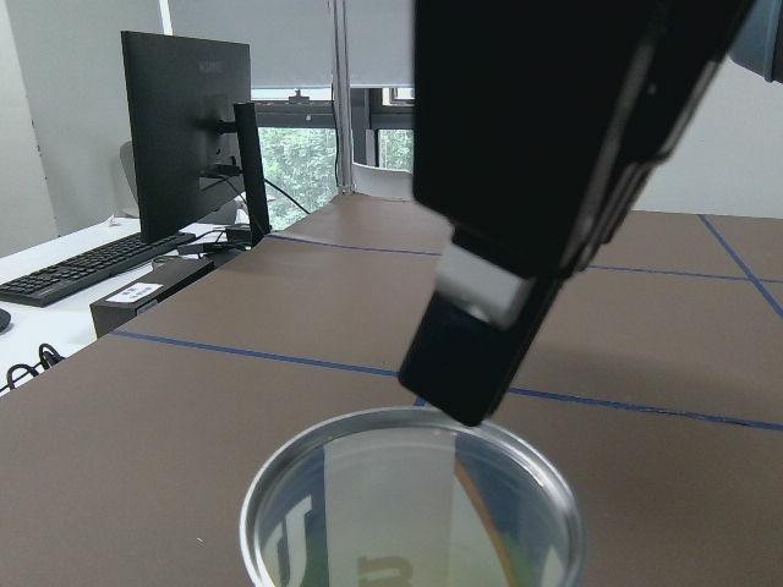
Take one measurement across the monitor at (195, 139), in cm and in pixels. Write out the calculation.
True size ≈ 31.0 cm
Opposite edges: (186, 38), (203, 217)
Size in the image = √((203 − 186)² + (217 − 38)²) = 180 px
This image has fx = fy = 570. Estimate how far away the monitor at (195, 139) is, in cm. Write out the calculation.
Distance from the camera = focal length × true size ÷ size in the image = 570 × 31.0 ÷ 180 = 98.2 cm
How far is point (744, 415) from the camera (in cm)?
52.4
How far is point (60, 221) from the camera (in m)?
2.076
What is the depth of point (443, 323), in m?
0.134
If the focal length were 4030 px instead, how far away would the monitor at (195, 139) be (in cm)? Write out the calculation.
Distance from the camera = focal length × true size ÷ size in the image = 4030 × 31.0 ÷ 180 = 694.1 cm
